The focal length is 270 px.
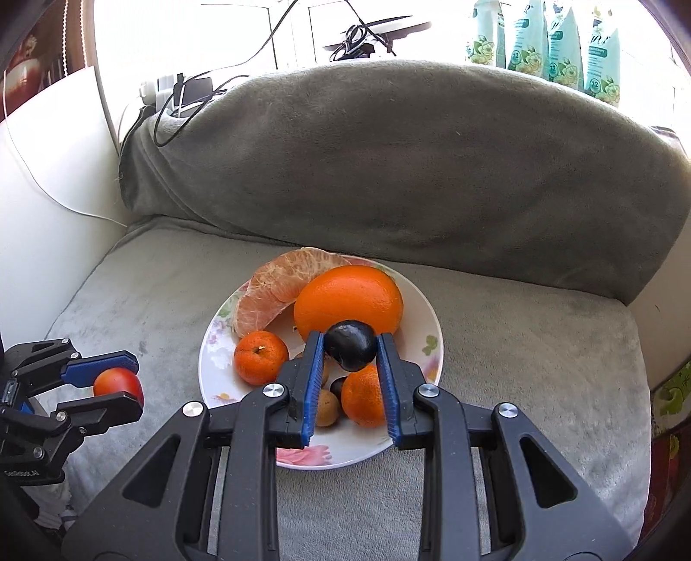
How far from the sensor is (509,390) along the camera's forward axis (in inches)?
6.22

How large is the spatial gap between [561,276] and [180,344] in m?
0.392

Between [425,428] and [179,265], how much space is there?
360 mm

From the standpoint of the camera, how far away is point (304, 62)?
0.773 m

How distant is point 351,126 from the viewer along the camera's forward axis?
0.619 feet

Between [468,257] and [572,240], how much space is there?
10.9 centimetres

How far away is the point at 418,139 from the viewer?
0.181m

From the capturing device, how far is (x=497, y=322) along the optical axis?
20.3cm

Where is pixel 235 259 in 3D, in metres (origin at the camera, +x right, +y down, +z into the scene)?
(-0.137, -0.017, 0.307)

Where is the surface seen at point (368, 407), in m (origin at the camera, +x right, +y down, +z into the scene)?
(0.011, 0.071, 0.127)

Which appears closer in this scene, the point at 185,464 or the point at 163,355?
the point at 185,464

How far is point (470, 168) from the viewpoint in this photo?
0.182 metres

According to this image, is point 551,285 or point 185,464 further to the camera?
point 551,285

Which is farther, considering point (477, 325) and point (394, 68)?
point (477, 325)

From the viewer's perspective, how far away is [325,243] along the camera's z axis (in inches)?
11.50

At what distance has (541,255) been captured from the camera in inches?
8.05

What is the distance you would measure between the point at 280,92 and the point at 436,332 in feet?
0.748

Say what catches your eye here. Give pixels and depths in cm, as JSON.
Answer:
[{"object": "grey sofa cushion", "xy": [540, 345], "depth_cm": 17.7}, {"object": "flowered plate", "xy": [426, 319], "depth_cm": 18.5}]
